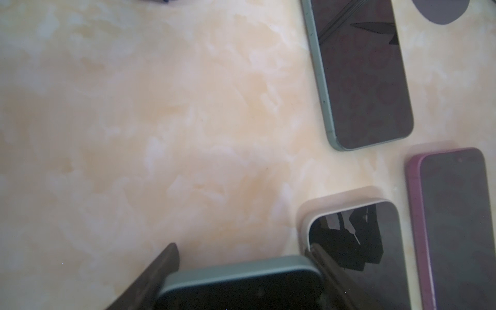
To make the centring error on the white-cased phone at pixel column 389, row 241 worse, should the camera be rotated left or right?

left

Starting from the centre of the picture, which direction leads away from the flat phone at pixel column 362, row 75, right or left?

left

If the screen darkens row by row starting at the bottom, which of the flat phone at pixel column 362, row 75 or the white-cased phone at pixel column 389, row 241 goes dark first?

the white-cased phone

